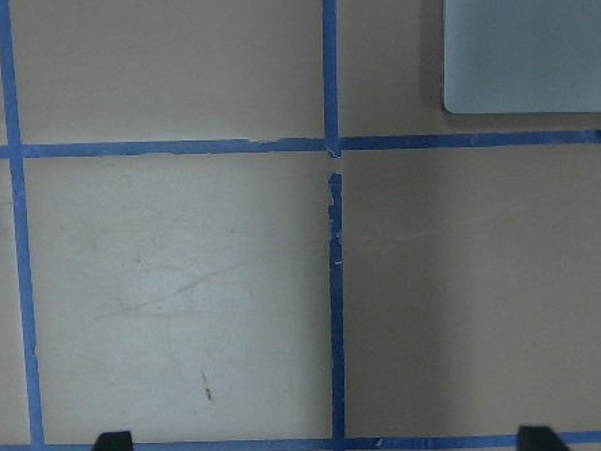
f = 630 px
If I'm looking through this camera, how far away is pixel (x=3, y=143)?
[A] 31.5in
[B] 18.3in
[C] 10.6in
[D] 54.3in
[B] 18.3in
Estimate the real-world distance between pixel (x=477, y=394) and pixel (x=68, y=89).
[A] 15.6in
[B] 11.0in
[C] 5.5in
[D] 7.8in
[A] 15.6in
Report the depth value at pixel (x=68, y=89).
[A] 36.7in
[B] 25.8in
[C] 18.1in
[C] 18.1in
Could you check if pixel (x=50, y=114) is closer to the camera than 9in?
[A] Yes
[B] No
[B] No
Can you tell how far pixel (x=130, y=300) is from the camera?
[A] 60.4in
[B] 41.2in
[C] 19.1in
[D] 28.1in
[C] 19.1in
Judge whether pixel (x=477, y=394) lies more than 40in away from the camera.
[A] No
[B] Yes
[A] No
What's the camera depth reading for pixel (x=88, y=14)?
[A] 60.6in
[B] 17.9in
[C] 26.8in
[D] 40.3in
[B] 17.9in
